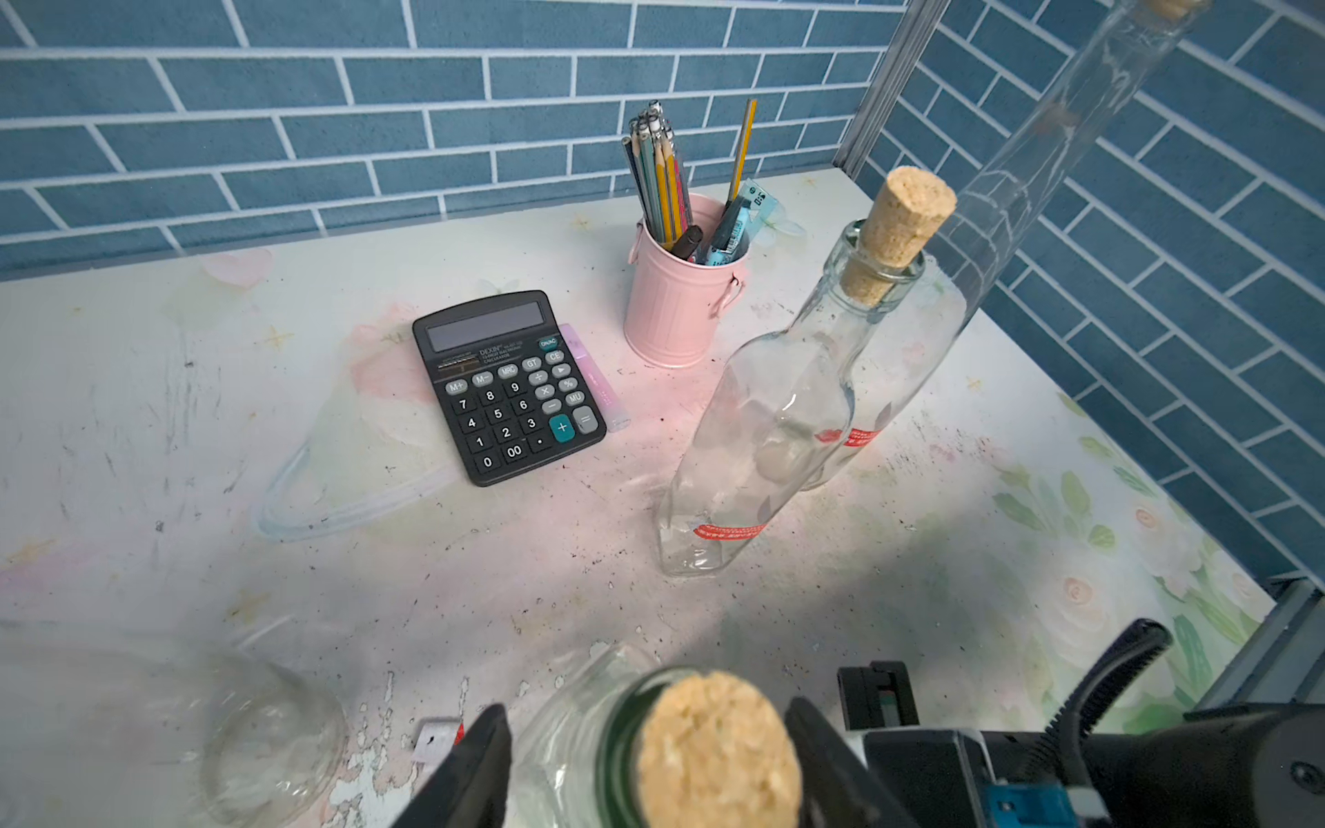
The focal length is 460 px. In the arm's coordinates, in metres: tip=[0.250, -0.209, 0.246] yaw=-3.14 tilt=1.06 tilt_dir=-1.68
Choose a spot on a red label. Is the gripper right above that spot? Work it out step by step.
Red label: pixel (715, 533)
Where the gripper would land: (570, 747)
Gap right in the picture ~ 0.072 m
Gap up in the picture ~ 0.102 m
Picture right, in the arm's axes = (cos(yaw), sin(yaw)) = (cos(-3.14), sin(-3.14)) = (-1.000, -0.002)
Picture up, in the arm's axes = (-sin(yaw), cos(yaw)) = (0.002, -1.000)
Move = gap right * picture right + gap up * picture up = 0.072 * (-1.000, -0.002) + 0.102 * (0.002, -1.000) = (-0.072, -0.102) m
Target = tip + move = (0.250, -0.209) + (-0.072, -0.102) = (0.178, -0.311) m
Distance to move = sqrt((-0.072)**2 + (-0.102)**2) = 0.125 m
Lined up (within 0.02 m)? 0.125 >= 0.02, so no
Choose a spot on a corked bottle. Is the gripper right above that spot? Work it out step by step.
Corked bottle: pixel (780, 409)
Where the gripper would land: (570, 747)
Gap right in the picture ~ 0.067 m
Gap up in the picture ~ 0.112 m
Picture right, in the arm's axes = (cos(yaw), sin(yaw)) = (cos(-3.14), sin(-3.14)) = (-1.000, -0.002)
Picture up, in the arm's axes = (-sin(yaw), cos(yaw)) = (0.002, -1.000)
Move = gap right * picture right + gap up * picture up = 0.067 * (-1.000, -0.002) + 0.112 * (0.002, -1.000) = (-0.067, -0.112) m
Target = tip + move = (0.250, -0.209) + (-0.067, -0.112) = (0.183, -0.321) m
Distance to move = sqrt((-0.067)**2 + (-0.112)**2) = 0.131 m
Lined up (within 0.02 m)? 0.131 >= 0.02, so no
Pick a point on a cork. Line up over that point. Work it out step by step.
Cork: pixel (918, 202)
Where the gripper would land: (570, 747)
Gap right in the picture ~ 0.073 m
Gap up in the picture ~ 0.122 m
Picture right, in the arm's axes = (cos(yaw), sin(yaw)) = (cos(-3.14), sin(-3.14)) = (-1.000, -0.002)
Picture up, in the arm's axes = (-sin(yaw), cos(yaw)) = (0.002, -1.000)
Move = gap right * picture right + gap up * picture up = 0.073 * (-1.000, -0.002) + 0.122 * (0.002, -1.000) = (-0.073, -0.122) m
Target = tip + move = (0.250, -0.209) + (-0.073, -0.122) = (0.177, -0.331) m
Distance to move = sqrt((-0.073)**2 + (-0.122)**2) = 0.142 m
Lined up to begin with (within 0.02 m)? 0.142 >= 0.02, so no
